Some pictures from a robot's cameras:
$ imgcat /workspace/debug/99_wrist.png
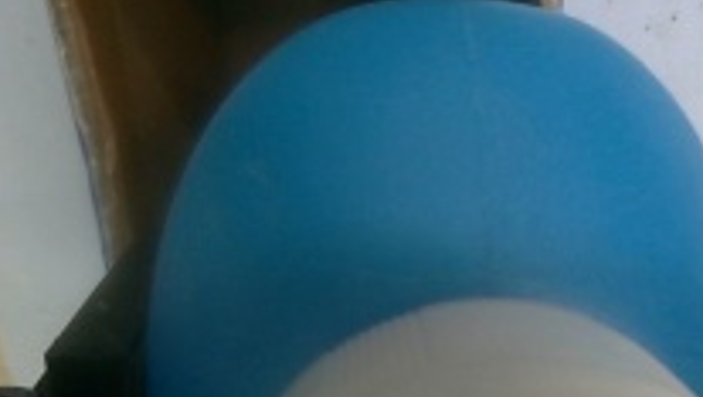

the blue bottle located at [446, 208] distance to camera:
8.0 centimetres
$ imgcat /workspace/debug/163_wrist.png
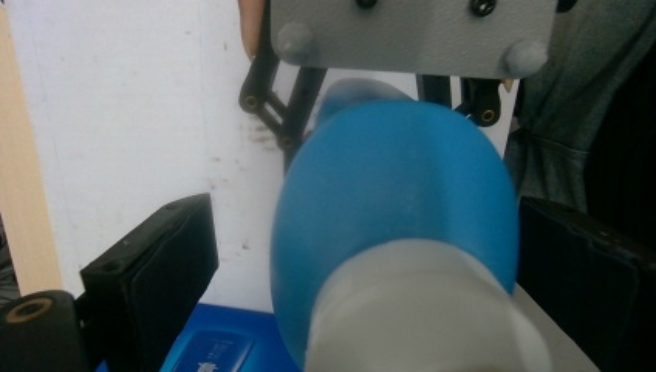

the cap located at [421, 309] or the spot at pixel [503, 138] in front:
the cap located at [421, 309]
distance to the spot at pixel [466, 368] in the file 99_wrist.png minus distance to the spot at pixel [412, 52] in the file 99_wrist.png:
-2.5 centimetres
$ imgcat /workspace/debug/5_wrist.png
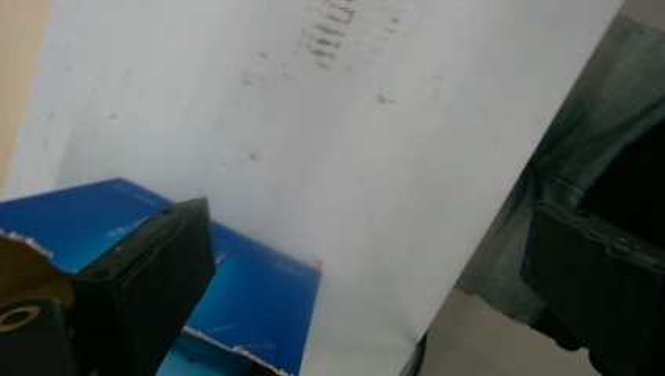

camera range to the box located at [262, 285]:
30.1 centimetres
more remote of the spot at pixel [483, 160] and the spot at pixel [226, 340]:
the spot at pixel [483, 160]
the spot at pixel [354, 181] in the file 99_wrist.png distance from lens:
8.2 centimetres
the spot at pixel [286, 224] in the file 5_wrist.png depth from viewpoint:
37.1 centimetres
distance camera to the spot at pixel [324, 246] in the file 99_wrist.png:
8.0 centimetres
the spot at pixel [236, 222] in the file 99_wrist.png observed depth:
8.5 centimetres
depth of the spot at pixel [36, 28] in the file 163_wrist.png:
33.9 centimetres
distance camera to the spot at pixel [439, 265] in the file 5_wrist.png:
37.2 centimetres
